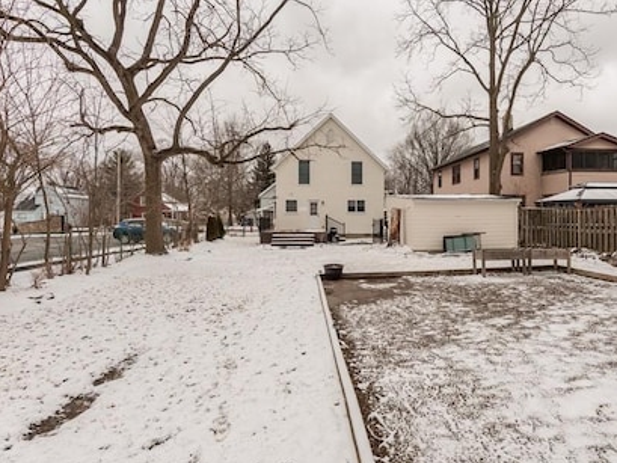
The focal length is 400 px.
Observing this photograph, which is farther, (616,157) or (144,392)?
(616,157)

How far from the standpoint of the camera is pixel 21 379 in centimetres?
428

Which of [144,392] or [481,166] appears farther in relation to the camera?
[481,166]

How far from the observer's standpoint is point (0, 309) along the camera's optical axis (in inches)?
279

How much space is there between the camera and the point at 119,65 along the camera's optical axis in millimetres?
14708

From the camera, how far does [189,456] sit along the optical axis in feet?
9.22

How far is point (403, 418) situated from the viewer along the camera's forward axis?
3050mm

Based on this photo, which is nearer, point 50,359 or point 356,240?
point 50,359

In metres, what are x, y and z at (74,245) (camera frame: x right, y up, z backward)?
(-7.01, -0.39, -13.16)

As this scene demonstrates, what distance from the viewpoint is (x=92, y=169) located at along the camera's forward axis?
1233cm

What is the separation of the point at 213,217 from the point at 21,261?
15603 millimetres

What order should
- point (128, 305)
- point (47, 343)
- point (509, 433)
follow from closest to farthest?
point (509, 433)
point (47, 343)
point (128, 305)

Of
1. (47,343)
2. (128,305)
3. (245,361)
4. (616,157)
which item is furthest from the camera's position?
(616,157)

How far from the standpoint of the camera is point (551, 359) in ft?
13.0

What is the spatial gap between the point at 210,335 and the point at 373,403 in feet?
9.67

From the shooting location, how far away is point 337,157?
26708mm

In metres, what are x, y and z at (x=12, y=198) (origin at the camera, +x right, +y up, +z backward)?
(-5.31, 0.62, -8.00)

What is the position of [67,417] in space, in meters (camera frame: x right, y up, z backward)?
(-1.91, -1.49, -3.52)

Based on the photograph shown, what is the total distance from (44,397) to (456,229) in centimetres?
1529

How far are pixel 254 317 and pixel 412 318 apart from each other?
98.6 inches

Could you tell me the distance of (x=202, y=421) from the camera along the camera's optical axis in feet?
10.8

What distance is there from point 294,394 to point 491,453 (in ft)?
5.74

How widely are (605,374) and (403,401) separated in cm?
202
